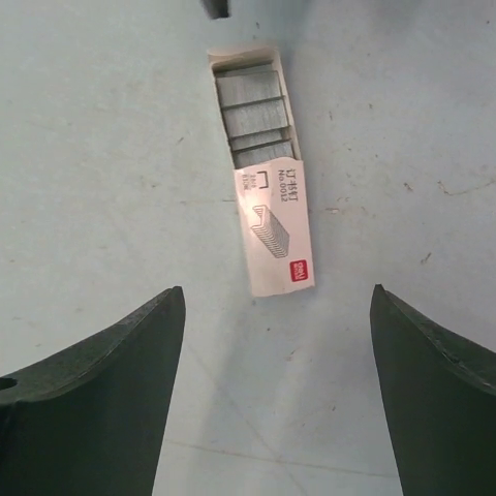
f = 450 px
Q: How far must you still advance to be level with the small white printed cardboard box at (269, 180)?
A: 0.055 m
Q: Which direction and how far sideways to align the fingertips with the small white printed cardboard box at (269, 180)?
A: Left: 0.003 m
